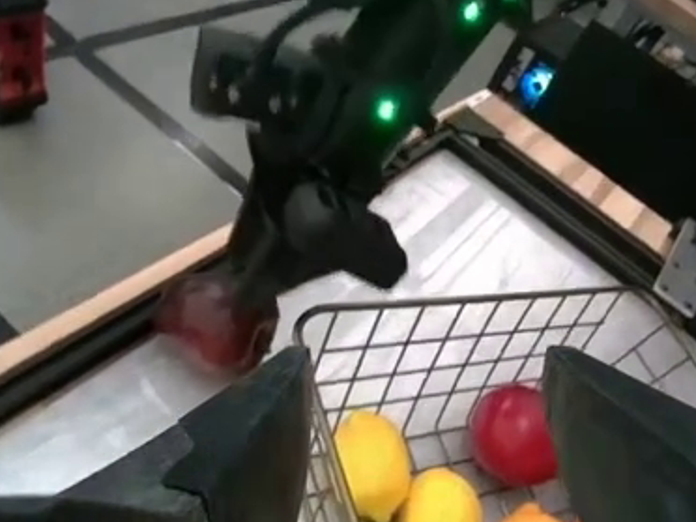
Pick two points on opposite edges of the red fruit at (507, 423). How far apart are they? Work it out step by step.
Physical size: about 6.5 cm
Edge pixels: (500, 387), (520, 484)
Apparent size = sqrt((520 - 500)^2 + (484 - 387)^2) = 99 px
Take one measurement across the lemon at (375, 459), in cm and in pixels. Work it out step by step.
Physical size: about 6.7 cm
Edge pixels: (360, 412), (392, 513)
Apparent size = sqrt((392 - 360)^2 + (513 - 412)^2) = 106 px
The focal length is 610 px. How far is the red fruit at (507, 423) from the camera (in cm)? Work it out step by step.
Distance from the camera = focal length * physical size / apparent size = 610 * 6.5 / 99 = 40.1 cm
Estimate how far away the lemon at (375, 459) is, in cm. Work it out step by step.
Distance from the camera = focal length * physical size / apparent size = 610 * 6.7 / 106 = 38.6 cm
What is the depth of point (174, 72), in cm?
205.9
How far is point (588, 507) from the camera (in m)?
0.088
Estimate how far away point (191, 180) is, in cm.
174.1
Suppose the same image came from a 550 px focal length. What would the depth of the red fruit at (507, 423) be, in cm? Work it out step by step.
Distance from the camera = focal length * physical size / apparent size = 550 * 6.5 / 99 = 36.1 cm
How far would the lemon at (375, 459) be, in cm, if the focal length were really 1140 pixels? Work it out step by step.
Distance from the camera = focal length * physical size / apparent size = 1140 * 6.7 / 106 = 72.1 cm
